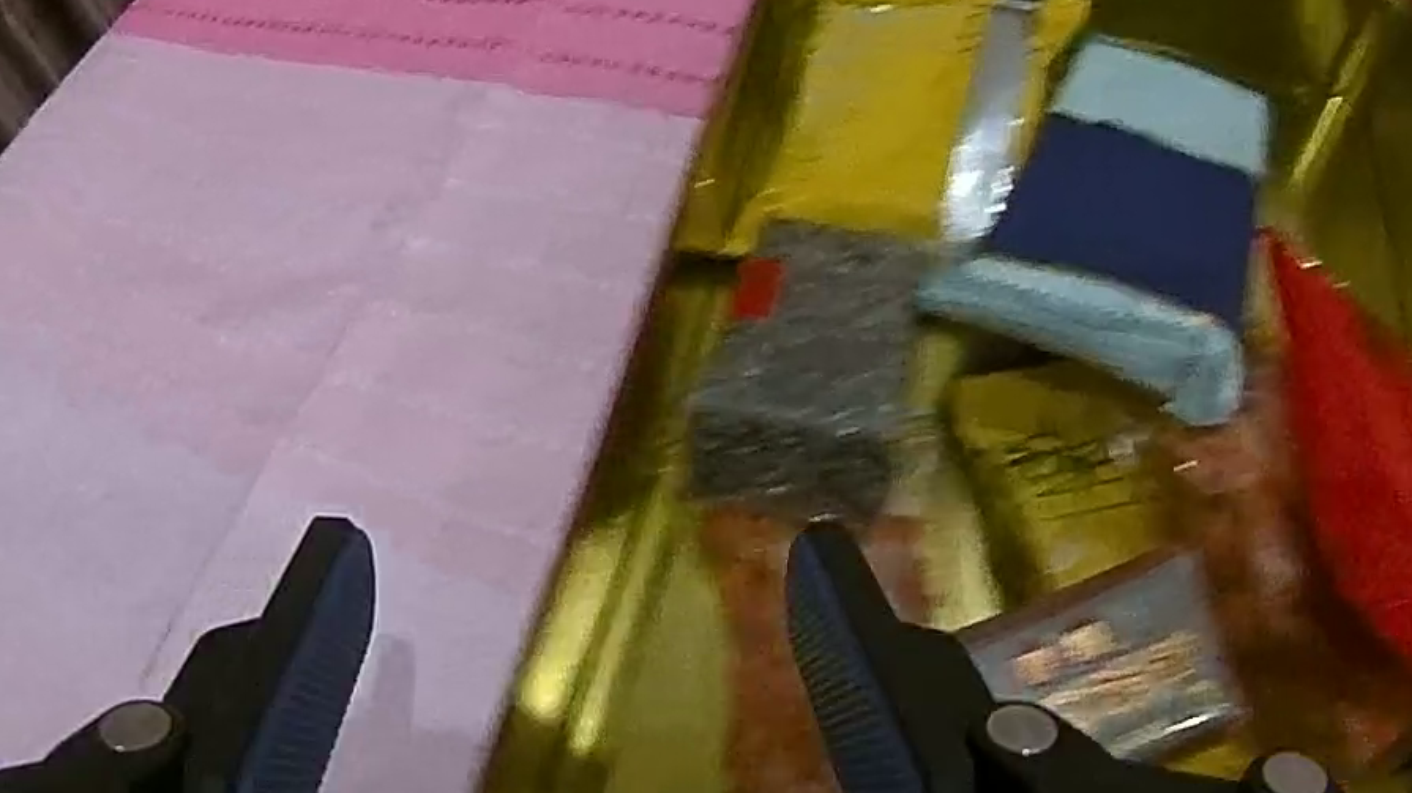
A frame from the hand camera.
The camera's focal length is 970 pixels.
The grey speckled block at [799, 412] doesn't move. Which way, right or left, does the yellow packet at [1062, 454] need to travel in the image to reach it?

left

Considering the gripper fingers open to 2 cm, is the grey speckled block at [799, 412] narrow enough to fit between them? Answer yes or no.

no

